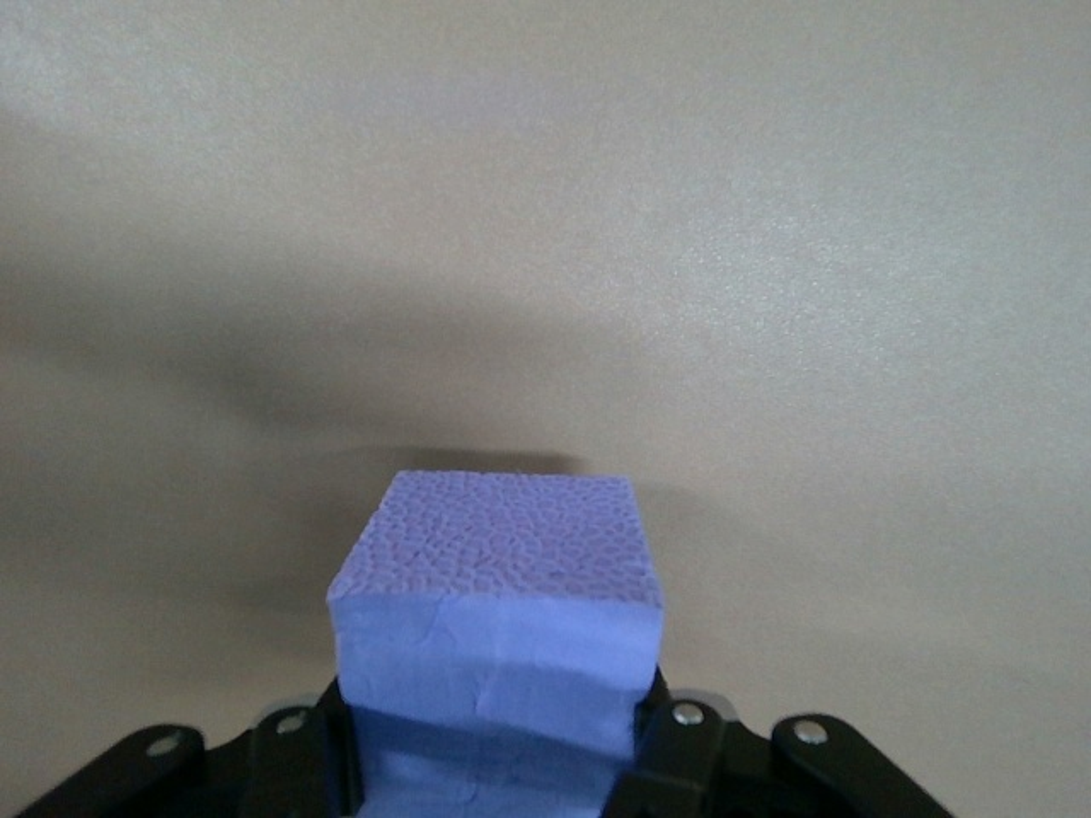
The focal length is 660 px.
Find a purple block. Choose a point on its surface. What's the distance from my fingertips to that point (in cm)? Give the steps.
Where the fingertips would meet: pixel (506, 651), depth ≈ 16.4 cm
Purple block: pixel (498, 600), depth ≈ 10.7 cm
Ahead = object depth - fingertip depth = 10.7 - 16.4 = -5.7 cm
Right of the fingertips ≈ 0.3 cm
Down from the fingertips ≈ -2.9 cm
Total distance = √(ahead² + right² + down²) = √((-5.7)² + 0.3² + (-2.9)²) = 6.4 cm
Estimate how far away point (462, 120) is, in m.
0.180
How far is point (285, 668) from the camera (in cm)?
20.8
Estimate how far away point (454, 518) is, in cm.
13.4
